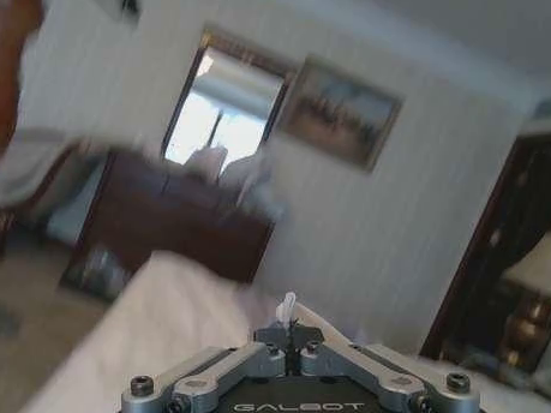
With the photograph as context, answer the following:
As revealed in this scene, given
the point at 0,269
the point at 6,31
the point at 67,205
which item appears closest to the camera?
the point at 6,31

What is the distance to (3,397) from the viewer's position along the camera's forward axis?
1576 mm

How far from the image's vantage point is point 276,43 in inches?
139.32

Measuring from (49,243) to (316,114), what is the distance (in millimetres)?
2218

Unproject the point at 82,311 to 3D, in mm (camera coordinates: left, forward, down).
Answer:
(1064, 2543, 578)

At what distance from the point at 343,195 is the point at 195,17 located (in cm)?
170.9

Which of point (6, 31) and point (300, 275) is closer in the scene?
point (6, 31)

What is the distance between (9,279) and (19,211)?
403mm

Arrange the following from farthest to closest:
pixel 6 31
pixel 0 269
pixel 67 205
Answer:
pixel 67 205 > pixel 0 269 > pixel 6 31

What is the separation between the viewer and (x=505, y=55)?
351.0 cm

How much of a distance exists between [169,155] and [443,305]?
243.2 cm

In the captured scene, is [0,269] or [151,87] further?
[151,87]

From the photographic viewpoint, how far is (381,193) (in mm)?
3731

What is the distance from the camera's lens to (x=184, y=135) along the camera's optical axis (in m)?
3.461

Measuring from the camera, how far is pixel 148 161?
301.6cm

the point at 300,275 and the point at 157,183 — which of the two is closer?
the point at 157,183

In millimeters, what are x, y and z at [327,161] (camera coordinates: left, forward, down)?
(-392, 3656, -342)

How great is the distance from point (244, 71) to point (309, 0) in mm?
712

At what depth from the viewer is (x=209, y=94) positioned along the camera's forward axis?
346.5 cm

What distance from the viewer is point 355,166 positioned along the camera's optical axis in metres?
3.683

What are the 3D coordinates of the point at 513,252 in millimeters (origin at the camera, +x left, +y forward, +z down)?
(-1790, 3607, 350)

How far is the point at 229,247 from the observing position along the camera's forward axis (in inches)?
123.03

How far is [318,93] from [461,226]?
1557 mm
